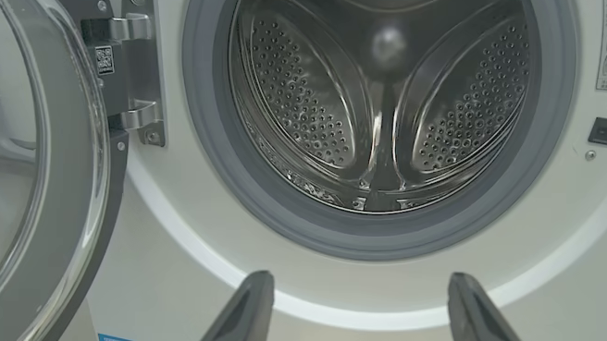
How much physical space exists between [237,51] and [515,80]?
241mm

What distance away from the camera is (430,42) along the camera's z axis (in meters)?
0.395

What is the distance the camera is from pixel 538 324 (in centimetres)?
42.2

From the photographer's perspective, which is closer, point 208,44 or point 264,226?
point 208,44

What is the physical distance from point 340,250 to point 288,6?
235 mm

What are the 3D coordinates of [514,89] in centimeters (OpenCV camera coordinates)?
(17.5, -6.8, 37.2)

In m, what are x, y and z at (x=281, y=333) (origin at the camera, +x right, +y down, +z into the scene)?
(-0.026, 0.183, 0.499)

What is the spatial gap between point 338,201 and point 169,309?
23.0 centimetres

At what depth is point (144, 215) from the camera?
474mm

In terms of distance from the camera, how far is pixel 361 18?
0.406 meters

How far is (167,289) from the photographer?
50.9cm

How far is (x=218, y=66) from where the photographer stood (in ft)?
1.381

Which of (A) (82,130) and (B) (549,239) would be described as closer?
(A) (82,130)

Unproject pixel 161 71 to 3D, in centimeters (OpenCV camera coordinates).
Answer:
(-12.5, -8.6, 42.8)

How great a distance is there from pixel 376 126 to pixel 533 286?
0.218m

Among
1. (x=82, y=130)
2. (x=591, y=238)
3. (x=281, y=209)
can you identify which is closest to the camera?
(x=82, y=130)

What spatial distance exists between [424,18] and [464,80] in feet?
0.207

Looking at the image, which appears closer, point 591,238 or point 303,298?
point 591,238

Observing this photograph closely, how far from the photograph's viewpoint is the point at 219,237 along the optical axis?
48.7cm

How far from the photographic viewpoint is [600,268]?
0.385 meters

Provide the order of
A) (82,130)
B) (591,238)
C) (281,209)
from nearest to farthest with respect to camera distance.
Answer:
(82,130) < (591,238) < (281,209)

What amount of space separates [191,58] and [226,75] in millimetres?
32

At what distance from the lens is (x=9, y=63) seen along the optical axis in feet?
0.977
